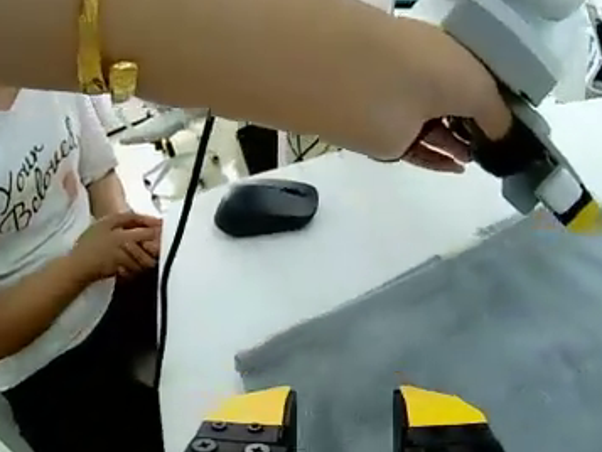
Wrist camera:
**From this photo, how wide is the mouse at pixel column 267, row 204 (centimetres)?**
5.3 cm

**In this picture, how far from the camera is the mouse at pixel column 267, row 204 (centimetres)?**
31.4 cm

